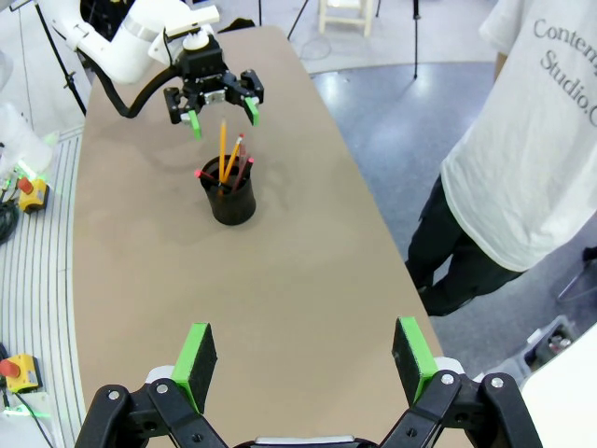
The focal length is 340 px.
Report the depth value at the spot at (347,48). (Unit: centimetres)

About 247.3 cm.

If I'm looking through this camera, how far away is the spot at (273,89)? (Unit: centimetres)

Roughly 77.5 cm from the viewpoint.

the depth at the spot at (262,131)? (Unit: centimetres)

It's 70.6 cm away.

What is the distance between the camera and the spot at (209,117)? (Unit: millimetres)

Maybe 730 mm.

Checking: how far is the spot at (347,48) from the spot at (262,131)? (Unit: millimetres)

Best guess: 2231 mm.

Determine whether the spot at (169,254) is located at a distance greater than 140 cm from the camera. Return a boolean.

false

